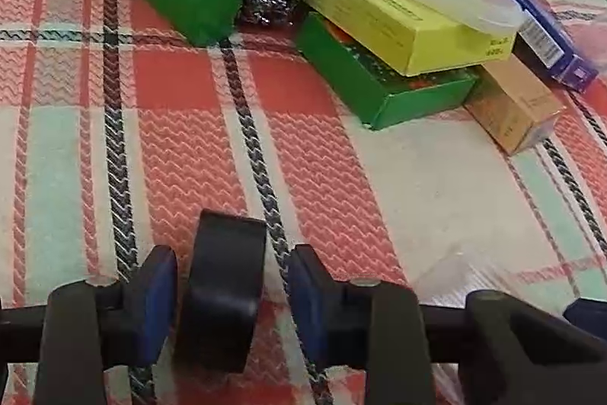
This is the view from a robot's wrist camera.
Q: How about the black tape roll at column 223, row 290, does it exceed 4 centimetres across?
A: no
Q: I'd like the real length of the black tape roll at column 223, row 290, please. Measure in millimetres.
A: 39
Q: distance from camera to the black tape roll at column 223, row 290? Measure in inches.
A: 5.0
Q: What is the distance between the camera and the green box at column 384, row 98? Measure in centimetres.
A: 22.2
